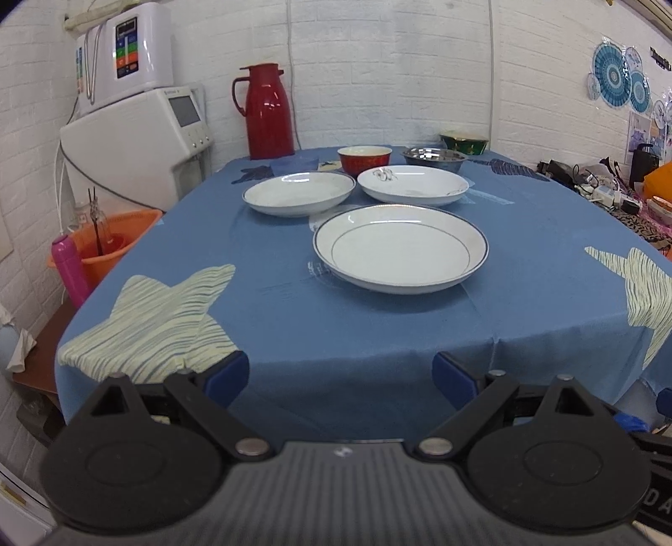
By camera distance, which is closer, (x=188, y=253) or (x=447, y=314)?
(x=447, y=314)

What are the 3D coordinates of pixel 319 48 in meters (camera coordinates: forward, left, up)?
(0.767, 0.084, 0.710)

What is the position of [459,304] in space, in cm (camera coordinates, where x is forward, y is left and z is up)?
(26.2, -9.8, -2.2)

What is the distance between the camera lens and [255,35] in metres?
0.720

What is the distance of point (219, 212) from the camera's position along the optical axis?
483 millimetres

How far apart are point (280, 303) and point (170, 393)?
196mm

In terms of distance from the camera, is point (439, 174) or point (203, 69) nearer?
point (439, 174)

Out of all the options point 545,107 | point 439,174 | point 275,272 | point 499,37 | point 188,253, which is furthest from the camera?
point 545,107

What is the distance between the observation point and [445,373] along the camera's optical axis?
127 millimetres

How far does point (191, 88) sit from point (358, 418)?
3.408ft

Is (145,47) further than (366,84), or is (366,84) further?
(366,84)

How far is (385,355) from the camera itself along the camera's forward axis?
221 millimetres

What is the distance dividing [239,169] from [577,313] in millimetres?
785

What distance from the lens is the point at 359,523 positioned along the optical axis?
0.040m

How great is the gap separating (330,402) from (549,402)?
0.593ft

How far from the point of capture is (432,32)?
0.747 m

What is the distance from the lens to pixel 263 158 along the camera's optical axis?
836 millimetres

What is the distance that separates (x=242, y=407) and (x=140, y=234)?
79.1cm

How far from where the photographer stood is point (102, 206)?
721 mm

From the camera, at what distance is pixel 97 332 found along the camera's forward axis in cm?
23.9

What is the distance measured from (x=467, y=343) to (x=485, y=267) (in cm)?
12.1

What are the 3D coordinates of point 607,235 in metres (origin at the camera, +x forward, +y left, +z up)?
(0.383, -0.433, 0.073)

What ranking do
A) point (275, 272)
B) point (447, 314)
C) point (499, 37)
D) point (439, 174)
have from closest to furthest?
1. point (447, 314)
2. point (275, 272)
3. point (439, 174)
4. point (499, 37)
